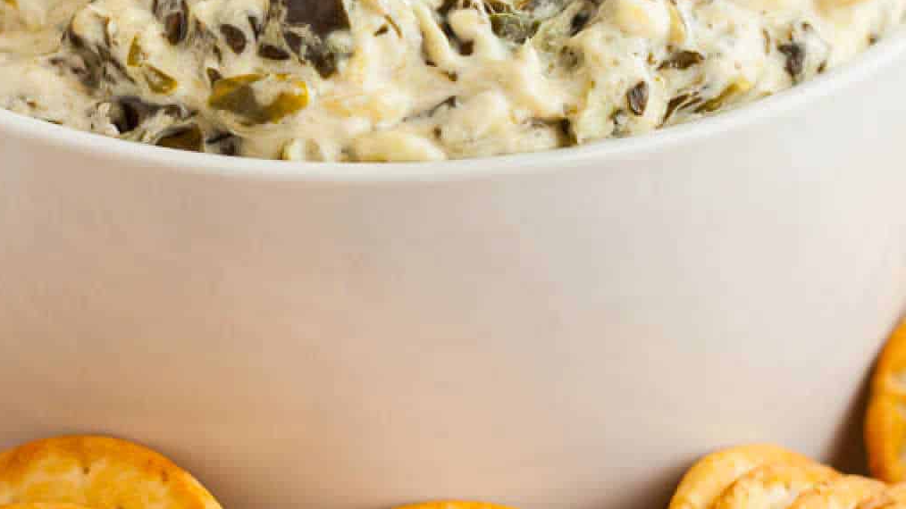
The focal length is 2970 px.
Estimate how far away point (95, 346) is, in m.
0.37
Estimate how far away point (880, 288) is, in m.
0.40
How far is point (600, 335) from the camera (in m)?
0.37
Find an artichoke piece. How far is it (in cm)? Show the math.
Pixel: (260, 96)
Opposite edges: (210, 96), (308, 96)
Size in pixels = 308 − 210 = 98 px
True size ≈ 1.2 cm
Depth = focal length × true size / size in pixels = 2970 × 1.2 / 98 = 36.4 cm
